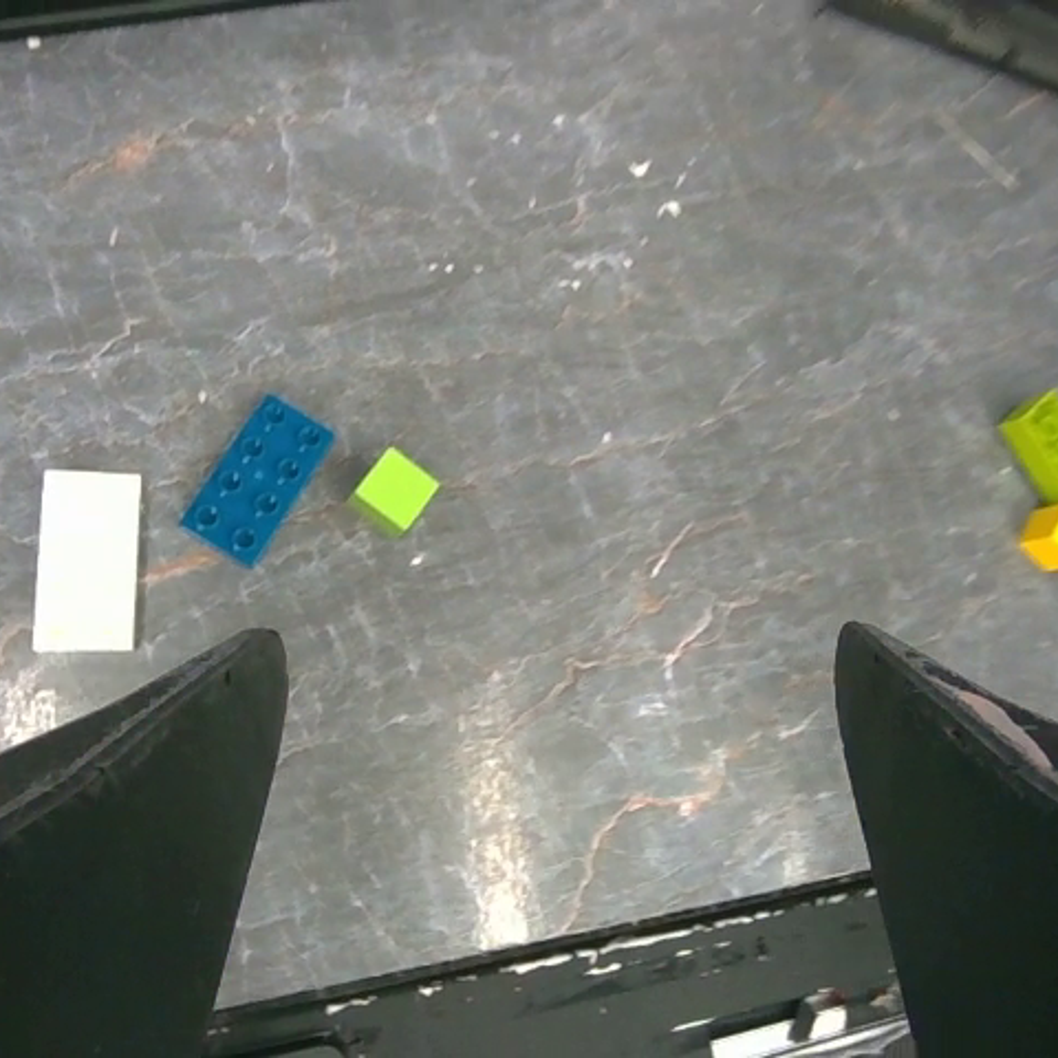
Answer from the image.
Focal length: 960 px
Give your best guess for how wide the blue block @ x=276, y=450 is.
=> My estimate is 32 millimetres.
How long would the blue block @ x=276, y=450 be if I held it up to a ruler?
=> It's 63 millimetres long.
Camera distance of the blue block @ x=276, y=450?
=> Depth: 373 millimetres.
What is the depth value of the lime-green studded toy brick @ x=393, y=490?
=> That's 373 millimetres.
